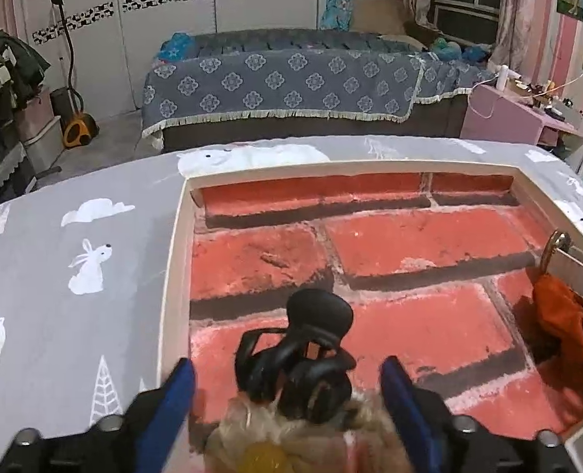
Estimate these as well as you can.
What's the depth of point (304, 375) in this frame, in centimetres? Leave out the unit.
10.2
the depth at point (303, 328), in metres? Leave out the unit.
0.127
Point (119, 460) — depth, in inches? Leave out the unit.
2.0
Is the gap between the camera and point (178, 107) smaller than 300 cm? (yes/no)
yes
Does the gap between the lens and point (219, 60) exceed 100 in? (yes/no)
no
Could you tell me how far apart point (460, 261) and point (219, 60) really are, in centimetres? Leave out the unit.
123.5
